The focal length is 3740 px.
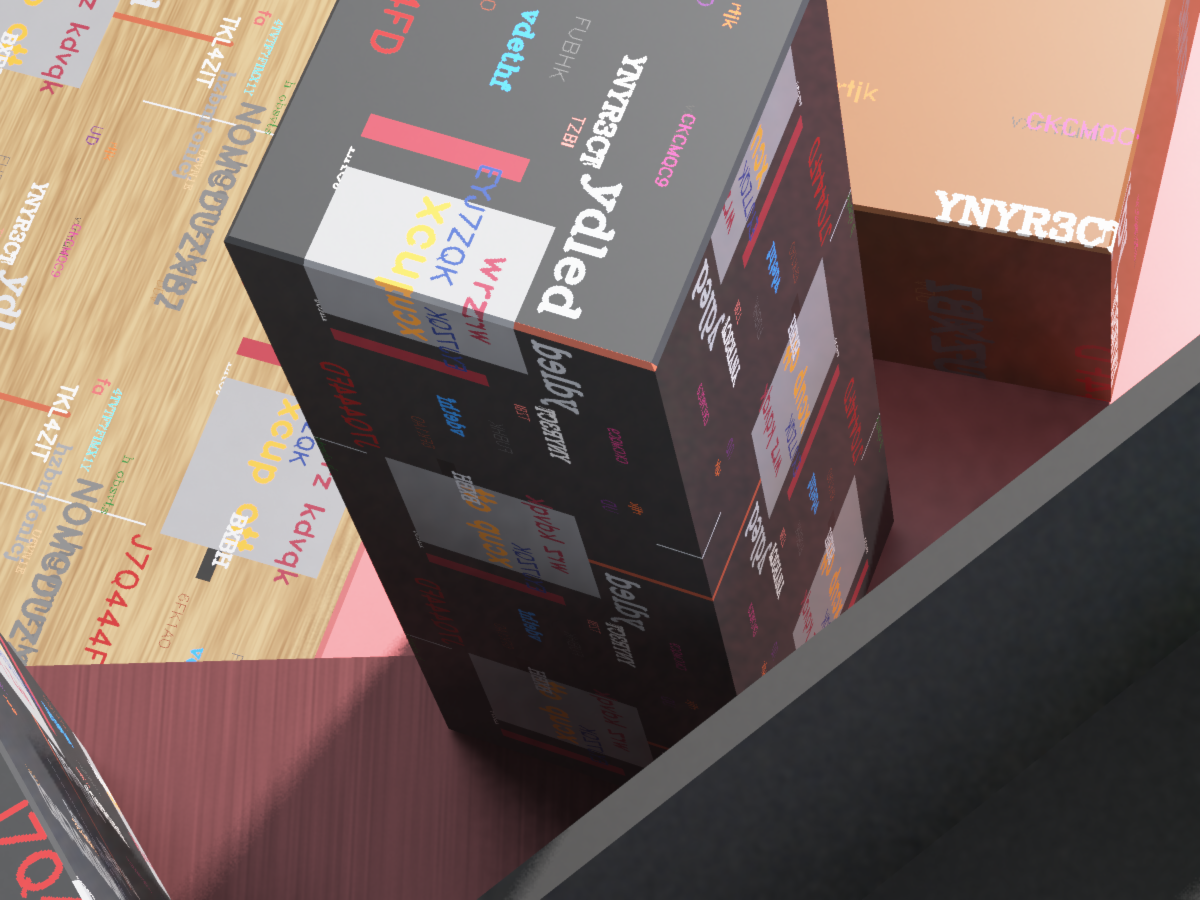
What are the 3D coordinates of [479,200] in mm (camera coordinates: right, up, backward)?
(-18, 36, -544)

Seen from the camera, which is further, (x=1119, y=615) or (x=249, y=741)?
(x=249, y=741)

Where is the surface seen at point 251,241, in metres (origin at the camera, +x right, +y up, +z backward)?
(-0.051, 0.030, -0.545)

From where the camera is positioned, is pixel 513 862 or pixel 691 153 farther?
pixel 513 862

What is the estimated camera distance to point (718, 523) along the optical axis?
1.953 ft

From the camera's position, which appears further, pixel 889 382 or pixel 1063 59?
pixel 889 382

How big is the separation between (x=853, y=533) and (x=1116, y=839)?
76 mm

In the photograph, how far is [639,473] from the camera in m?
0.568

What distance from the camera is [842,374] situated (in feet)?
2.141

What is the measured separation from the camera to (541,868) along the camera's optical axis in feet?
1.951

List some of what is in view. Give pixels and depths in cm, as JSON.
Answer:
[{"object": "box", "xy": [580, 348], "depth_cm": 53.2}]

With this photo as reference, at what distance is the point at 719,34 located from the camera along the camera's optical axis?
550mm

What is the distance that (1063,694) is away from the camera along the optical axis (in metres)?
0.695

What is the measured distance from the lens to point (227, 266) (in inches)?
72.47

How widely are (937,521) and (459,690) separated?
104 millimetres

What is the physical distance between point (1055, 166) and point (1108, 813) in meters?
0.123

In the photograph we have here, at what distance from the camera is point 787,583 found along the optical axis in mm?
660

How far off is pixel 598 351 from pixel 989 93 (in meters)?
0.196
